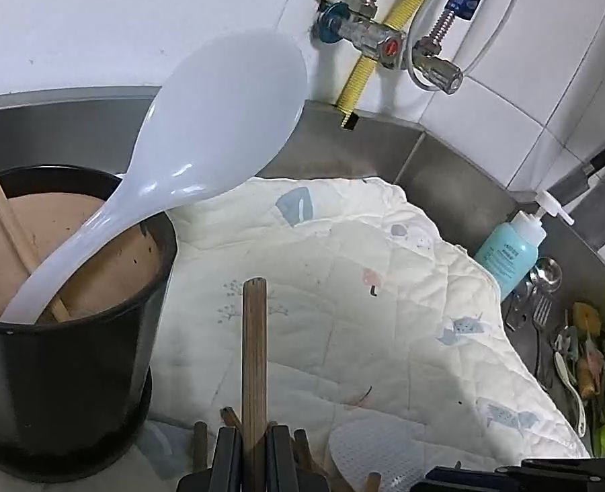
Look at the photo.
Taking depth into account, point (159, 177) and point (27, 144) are 0.135 meters apart.
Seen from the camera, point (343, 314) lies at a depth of 0.338 meters.
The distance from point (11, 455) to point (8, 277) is 0.082 meters.
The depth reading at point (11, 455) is 0.134 meters.
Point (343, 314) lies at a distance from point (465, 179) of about 0.322 meters.
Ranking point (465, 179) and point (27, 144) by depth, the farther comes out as point (465, 179).
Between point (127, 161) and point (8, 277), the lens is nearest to point (8, 277).
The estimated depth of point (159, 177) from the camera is 0.154 meters.
